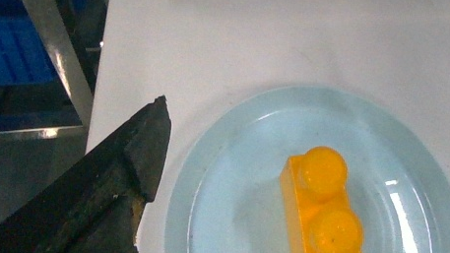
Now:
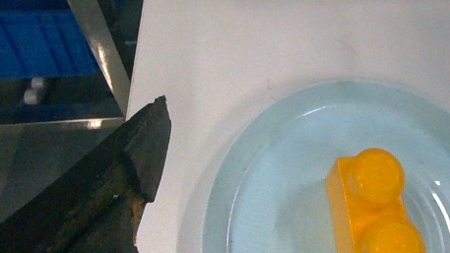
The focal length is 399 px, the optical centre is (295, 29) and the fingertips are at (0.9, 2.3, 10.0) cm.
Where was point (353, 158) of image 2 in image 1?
[302, 156]
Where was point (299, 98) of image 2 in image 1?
[257, 103]
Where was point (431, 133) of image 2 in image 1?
[376, 133]
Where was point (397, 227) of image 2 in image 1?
[340, 215]
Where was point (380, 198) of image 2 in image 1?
[326, 190]
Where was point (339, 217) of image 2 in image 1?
[290, 210]
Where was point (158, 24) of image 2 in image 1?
[121, 33]
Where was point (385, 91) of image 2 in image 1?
[336, 95]
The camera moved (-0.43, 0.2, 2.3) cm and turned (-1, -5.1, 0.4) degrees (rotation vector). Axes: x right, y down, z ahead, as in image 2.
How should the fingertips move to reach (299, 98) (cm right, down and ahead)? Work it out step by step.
Same point in image 1: (257, 103)
Lens distortion: small
With the camera's turn undone = (257, 103) rotated by (1, 5.1, -0.4) degrees = (293, 96)
Parallax in x = 293 - 299 = -6 px, too small to triangulate
Depth by eye ≈ 26.1 cm
Right of the camera = (x - centre x) × depth / focal length = (299 - 295) × 26.1 / 399 = 0.3 cm
Down from the camera = (y - centre y) × depth / focal length = (98 - 29) × 26.1 / 399 = 4.5 cm
From the fingertips = (right, down, depth) - fingertips = (0.3, 4.5, 26.1) - (0.9, 2.3, 10.0) = (-0.6, 2.2, 16.1) cm
Between the fingers? no
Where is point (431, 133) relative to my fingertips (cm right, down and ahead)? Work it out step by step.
Same point in image 1: (376, 133)
Lens distortion: small
With the camera's turn undone = (376, 133) rotated by (1, 5.1, -0.4) degrees = (414, 127)
Parallax in x = 414 - 431 = -17 px
Pixels from centre = 414 - 295 = 119 px
Depth = (focal length × move right - pixels from centre × move ahead) / parallax = (399 × (-0.43) - 119 × 2.3) / (-17) = (-171.57 - 273.7) / (-17) = -445.27 / (-17) = 26.2 cm
Right of the camera = (x - centre x) × depth / focal length = (431 - 295) × 26.2 / 399 = 8.9 cm
Down from the camera = (y - centre y) × depth / focal length = (133 - 29) × 26.2 / 399 = 6.8 cm
From the fingertips = (right, down, depth) - fingertips = (8.9, 6.8, 26.2) - (0.9, 2.3, 10.0) = (8.0, 4.5, 16.2) cm
Between the fingers? no
